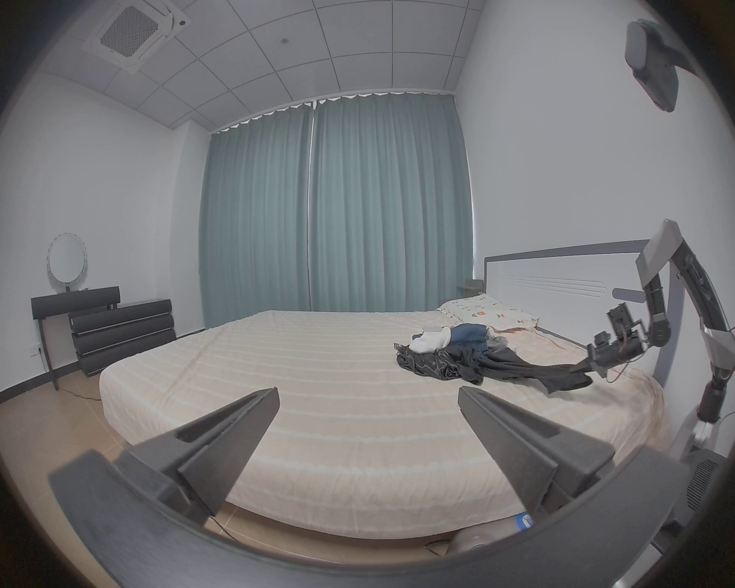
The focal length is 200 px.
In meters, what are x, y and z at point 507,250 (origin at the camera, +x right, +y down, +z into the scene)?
(1.015, -0.310, 1.240)

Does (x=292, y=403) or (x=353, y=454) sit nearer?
(x=353, y=454)

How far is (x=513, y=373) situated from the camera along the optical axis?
51.4 cm

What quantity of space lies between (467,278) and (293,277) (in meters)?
1.848

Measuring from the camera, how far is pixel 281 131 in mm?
1879

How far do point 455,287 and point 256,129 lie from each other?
10.261 ft

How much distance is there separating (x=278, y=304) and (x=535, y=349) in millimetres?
2243

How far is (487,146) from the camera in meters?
1.280

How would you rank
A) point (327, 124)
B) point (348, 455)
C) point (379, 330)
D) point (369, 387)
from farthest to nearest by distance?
point (327, 124)
point (379, 330)
point (369, 387)
point (348, 455)

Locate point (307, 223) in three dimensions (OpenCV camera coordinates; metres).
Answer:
(-0.629, -0.738, 1.982)

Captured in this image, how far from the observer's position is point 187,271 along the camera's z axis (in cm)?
199.4

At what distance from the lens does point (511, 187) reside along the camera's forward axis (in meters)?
1.086

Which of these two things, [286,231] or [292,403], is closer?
[292,403]

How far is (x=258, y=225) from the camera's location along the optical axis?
6.662ft

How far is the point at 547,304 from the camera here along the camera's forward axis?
0.822 meters

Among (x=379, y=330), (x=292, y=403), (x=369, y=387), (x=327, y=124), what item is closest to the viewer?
(x=292, y=403)

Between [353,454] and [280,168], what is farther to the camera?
[280,168]

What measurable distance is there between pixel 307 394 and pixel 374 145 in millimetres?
2297

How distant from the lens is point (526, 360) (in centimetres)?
61.0

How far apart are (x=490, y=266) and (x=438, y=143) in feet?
4.761

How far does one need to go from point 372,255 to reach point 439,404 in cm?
165.3

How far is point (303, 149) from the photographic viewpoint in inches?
74.31

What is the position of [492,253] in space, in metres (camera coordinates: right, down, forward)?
(1.043, -0.335, 1.472)
